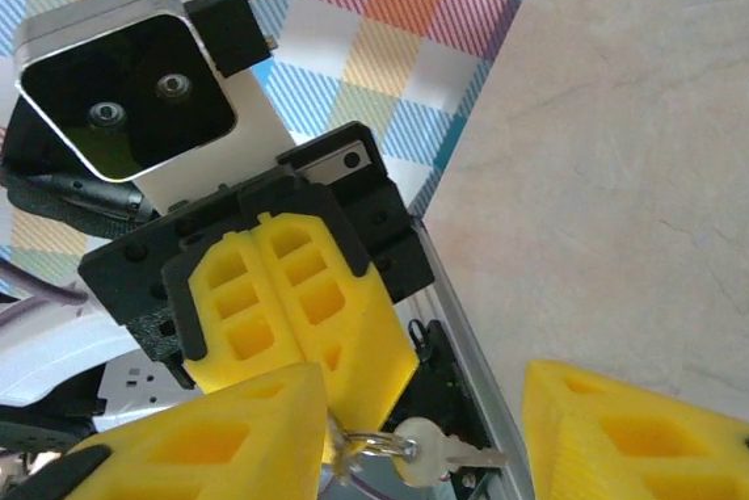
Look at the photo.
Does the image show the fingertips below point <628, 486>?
no
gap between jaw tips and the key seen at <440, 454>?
29 mm
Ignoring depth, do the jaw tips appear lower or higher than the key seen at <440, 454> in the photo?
higher
